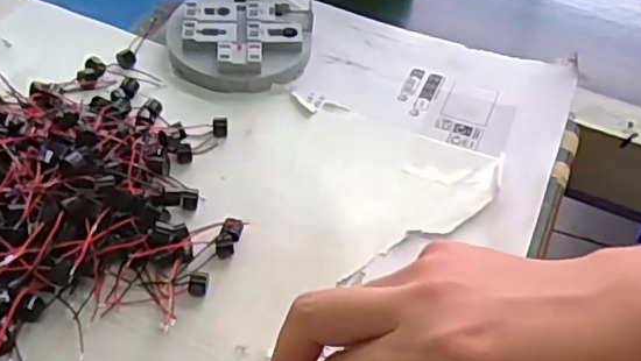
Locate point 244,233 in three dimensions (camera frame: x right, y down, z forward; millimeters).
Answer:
(-43, 30, 377)

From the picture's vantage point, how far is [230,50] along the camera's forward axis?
0.452m

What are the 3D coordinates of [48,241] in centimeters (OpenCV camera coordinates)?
(-14.0, 3.2, 33.9)

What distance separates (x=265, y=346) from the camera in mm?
339

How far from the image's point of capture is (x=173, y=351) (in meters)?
0.333

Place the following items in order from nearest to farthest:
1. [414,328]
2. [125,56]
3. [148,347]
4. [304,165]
[414,328] < [148,347] < [304,165] < [125,56]

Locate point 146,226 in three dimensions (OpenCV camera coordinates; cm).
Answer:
(-9.5, 2.5, 36.1)

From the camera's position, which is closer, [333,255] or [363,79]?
[333,255]

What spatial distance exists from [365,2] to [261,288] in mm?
311

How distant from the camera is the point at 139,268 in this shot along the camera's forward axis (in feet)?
1.176

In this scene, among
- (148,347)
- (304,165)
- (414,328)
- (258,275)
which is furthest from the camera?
(304,165)

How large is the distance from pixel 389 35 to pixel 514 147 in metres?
0.136

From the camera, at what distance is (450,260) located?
0.273 m

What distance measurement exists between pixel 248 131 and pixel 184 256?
0.356ft

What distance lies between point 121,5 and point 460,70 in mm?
281

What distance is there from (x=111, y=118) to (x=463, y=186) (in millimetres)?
222

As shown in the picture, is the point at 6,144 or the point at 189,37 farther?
the point at 189,37

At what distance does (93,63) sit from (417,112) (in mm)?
223

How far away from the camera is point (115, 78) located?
0.449 meters

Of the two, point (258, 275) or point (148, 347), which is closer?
point (148, 347)

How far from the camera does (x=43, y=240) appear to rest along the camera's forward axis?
34.3 cm

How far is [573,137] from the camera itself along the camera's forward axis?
1.479ft

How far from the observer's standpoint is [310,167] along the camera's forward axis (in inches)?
16.61
